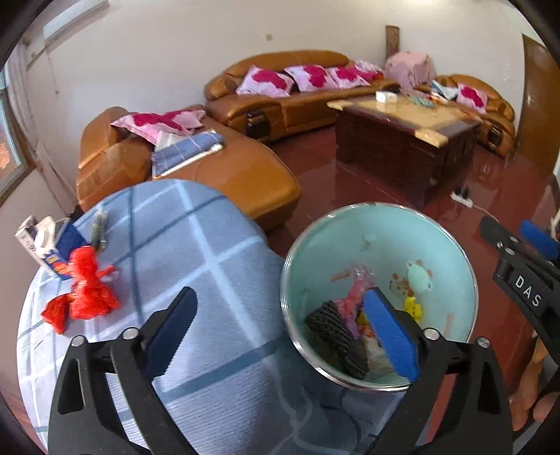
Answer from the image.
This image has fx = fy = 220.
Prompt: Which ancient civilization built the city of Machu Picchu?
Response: Machu Picchu was built by the Inca civilization.

Prompt: Report the depth value at the cloth-covered bench located at 210,280. Reply in plain English.
Response: Roughly 7.8 in from the viewpoint.

Prompt: How much farther into the scene does the spot at 341,79 lie than the spot at 182,366? Reply in plain English.
Response: Depth difference is 69.6 in.

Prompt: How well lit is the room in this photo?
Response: The room is brightly lit, so most things in it are easy to see.

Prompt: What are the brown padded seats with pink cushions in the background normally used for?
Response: They are normally used for sitting and relaxing.

Prompt: Not the pixel distance, the real one: how far is the cloth-covered bench located at 210,280 from the spot at 441,153? Reply in plain English.
Response: 44.9 in or so.

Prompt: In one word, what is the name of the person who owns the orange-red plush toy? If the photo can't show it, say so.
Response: Unknown

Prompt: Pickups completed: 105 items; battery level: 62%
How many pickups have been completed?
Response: 105 items

